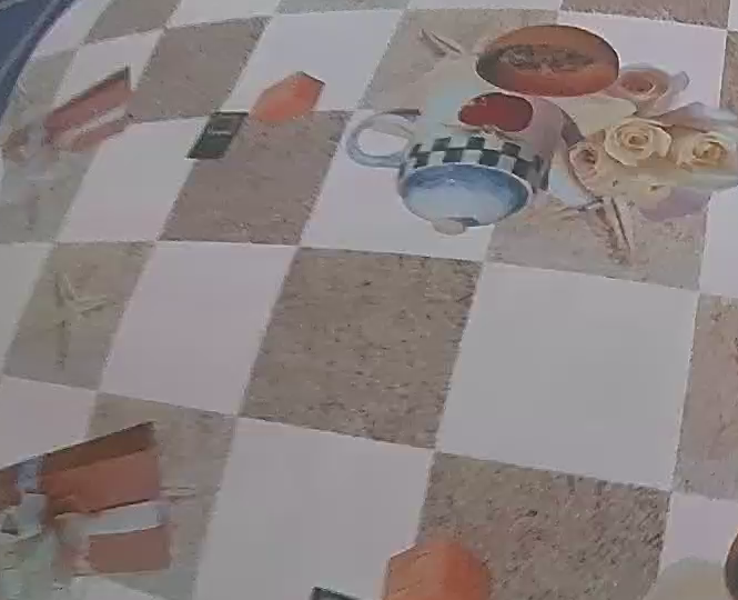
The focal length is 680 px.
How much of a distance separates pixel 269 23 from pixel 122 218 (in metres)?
0.112

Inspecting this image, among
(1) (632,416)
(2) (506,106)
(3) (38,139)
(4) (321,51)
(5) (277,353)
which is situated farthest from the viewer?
(3) (38,139)

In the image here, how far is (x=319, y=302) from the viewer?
0.226m

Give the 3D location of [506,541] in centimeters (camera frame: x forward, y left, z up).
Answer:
(17.1, -3.6, -6.4)

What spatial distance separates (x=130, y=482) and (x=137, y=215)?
0.372ft

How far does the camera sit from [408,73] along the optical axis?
0.874 ft

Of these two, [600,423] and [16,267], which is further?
[16,267]

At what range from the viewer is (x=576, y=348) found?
0.191 meters

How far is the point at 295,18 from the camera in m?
0.307

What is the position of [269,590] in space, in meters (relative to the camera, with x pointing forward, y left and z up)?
(0.187, 0.033, -0.082)

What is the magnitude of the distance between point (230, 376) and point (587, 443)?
0.387 feet

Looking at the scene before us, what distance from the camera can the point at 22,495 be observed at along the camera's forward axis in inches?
9.34

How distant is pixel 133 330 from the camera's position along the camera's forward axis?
9.84 inches

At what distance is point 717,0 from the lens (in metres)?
0.242

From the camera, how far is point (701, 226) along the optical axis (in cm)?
19.7

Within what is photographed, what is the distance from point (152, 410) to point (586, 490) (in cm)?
14.8

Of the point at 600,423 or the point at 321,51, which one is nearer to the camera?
the point at 600,423

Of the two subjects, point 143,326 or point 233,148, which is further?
point 233,148

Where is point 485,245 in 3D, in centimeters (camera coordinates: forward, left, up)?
(21.7, -3.6, 1.8)

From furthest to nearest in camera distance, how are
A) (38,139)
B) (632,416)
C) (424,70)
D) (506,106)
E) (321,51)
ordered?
(38,139)
(321,51)
(424,70)
(506,106)
(632,416)

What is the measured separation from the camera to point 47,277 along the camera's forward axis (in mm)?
285

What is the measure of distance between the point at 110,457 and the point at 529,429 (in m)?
0.147

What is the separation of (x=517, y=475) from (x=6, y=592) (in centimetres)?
20.0
